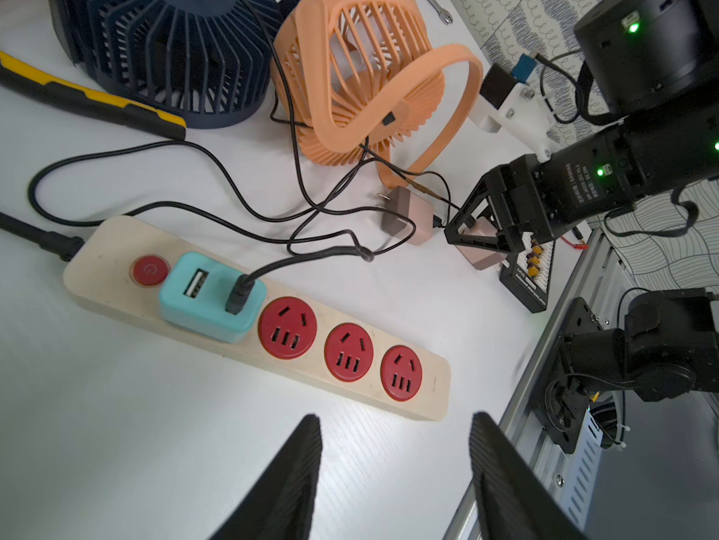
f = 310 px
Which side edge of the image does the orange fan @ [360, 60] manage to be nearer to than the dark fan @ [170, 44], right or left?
right
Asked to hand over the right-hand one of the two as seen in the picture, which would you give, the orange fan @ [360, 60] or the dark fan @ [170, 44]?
the orange fan
